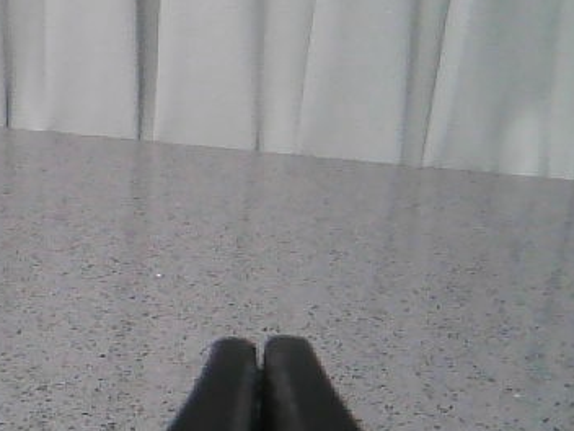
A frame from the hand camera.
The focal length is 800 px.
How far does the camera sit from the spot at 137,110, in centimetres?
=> The depth is 76.6 centimetres.
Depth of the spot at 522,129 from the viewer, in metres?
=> Its depth is about 0.780 metres.
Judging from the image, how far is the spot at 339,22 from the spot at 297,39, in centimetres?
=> That's roughly 4.5 centimetres.
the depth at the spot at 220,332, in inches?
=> 16.7 inches from the camera.
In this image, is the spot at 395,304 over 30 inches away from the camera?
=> No
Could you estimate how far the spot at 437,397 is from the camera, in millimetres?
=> That's 388 millimetres.
